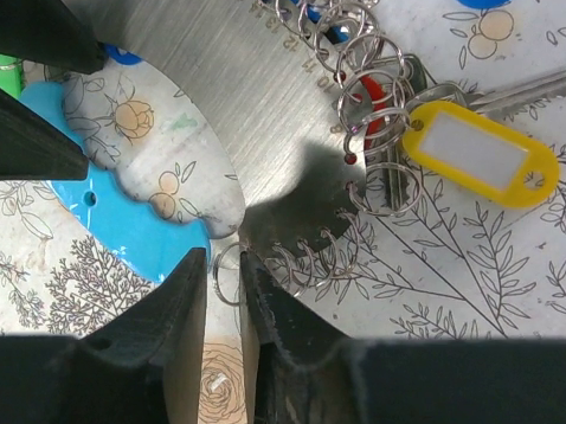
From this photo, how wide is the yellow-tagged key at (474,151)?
roughly 0.9 inches
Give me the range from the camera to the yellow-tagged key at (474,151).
roughly 5.8 inches
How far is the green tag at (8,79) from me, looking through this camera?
roughly 8.4 inches
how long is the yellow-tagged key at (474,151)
roughly 1.8 inches
